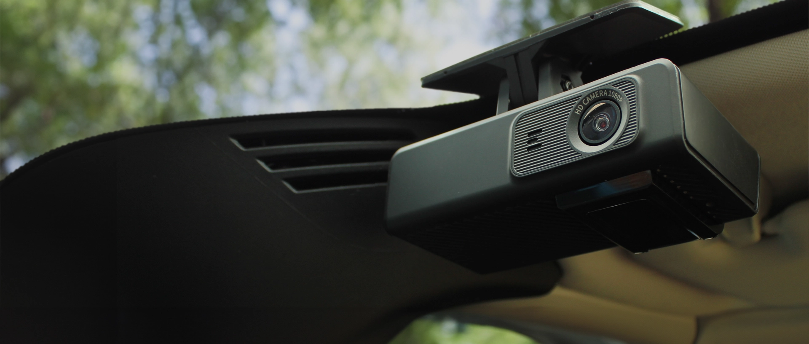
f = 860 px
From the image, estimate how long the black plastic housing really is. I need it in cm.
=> 11.3 centimetres
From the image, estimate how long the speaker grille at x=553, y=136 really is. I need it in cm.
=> 4.1 centimetres
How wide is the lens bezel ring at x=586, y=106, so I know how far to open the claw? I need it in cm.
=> 2.2 centimetres
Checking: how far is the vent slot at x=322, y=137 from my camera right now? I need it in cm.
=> 32.9 centimetres
